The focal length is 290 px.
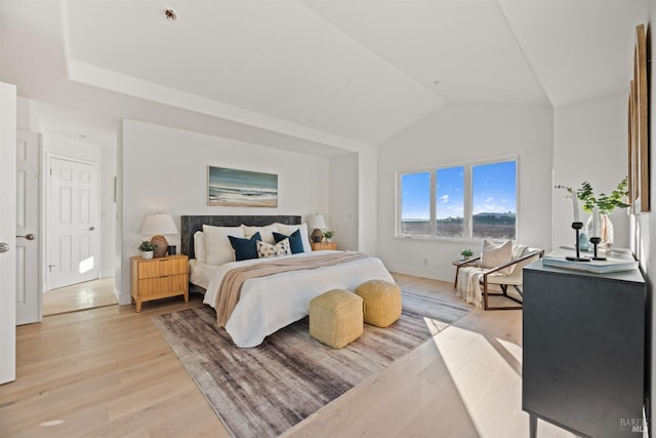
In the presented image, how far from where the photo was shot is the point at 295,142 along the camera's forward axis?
499 cm

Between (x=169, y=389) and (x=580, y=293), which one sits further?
(x=169, y=389)

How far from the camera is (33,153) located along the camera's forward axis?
3.22m

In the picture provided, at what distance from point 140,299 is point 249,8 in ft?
11.2

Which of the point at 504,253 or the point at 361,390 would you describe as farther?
the point at 504,253

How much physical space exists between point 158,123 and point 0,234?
2.49 meters

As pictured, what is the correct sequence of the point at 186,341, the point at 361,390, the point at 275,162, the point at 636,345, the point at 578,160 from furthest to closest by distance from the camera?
the point at 275,162
the point at 578,160
the point at 186,341
the point at 361,390
the point at 636,345

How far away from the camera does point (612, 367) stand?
124cm

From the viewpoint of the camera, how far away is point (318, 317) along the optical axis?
8.77 feet

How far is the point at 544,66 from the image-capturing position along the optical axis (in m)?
2.62

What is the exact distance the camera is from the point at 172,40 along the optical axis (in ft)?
9.18

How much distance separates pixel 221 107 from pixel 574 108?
13.8 ft

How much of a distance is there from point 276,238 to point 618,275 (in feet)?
12.6

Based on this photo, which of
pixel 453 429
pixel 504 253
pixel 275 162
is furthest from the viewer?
pixel 275 162

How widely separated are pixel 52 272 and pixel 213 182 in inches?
114

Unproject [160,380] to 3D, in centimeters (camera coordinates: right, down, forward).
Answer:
(-121, 116, 210)

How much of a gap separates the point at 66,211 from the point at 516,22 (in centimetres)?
655

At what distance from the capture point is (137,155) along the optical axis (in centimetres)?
395

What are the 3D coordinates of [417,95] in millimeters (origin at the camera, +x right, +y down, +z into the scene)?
(1413, -1938, 4578)

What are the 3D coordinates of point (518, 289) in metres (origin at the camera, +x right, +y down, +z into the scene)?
(2.75, 1.02, 4.21)

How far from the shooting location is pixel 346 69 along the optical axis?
3.72m

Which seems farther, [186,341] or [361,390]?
[186,341]

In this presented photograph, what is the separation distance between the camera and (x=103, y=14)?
8.09 ft
